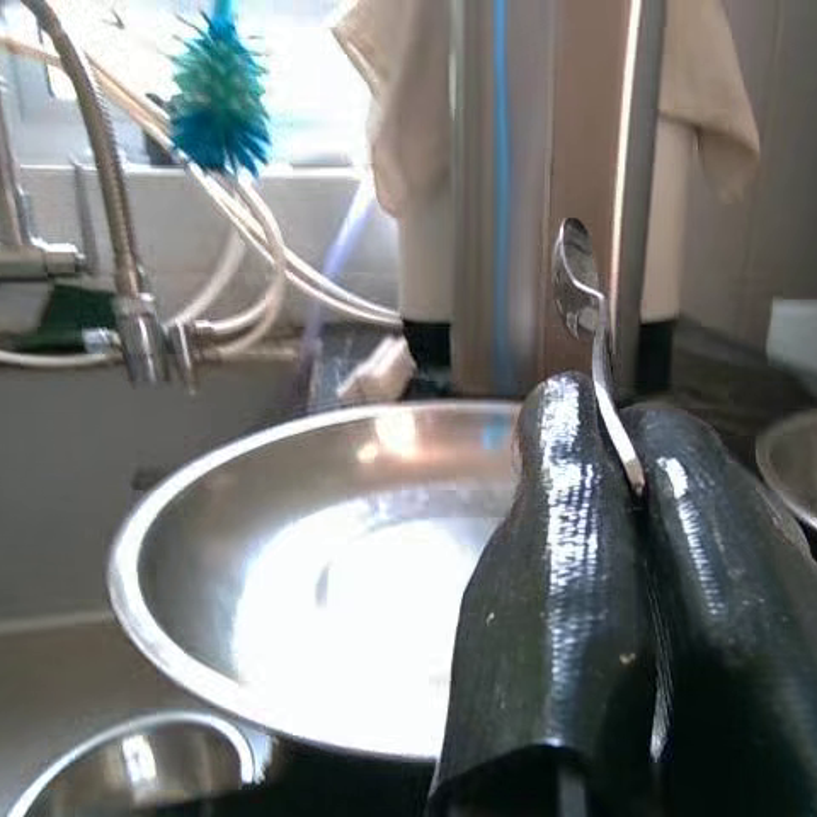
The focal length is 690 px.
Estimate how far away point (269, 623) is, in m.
0.203
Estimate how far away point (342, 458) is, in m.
0.274
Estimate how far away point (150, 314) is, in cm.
39.6
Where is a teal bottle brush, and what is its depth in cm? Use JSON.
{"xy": [217, 109], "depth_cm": 38.9}
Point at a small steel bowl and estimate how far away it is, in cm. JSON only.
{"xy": [167, 758], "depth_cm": 39.5}
